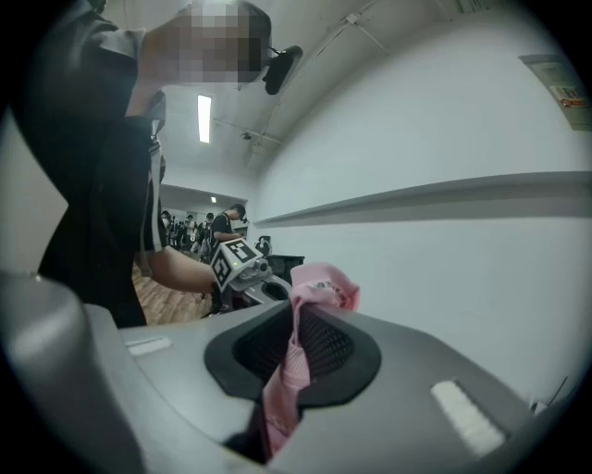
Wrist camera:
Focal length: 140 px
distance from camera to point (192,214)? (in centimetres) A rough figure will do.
380 cm

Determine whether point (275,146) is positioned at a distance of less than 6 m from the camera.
Yes

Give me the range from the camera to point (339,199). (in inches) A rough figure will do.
44 in

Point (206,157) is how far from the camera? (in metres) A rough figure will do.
3.20 m

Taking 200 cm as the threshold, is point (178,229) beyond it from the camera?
Yes

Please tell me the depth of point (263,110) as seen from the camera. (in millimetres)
1884 mm

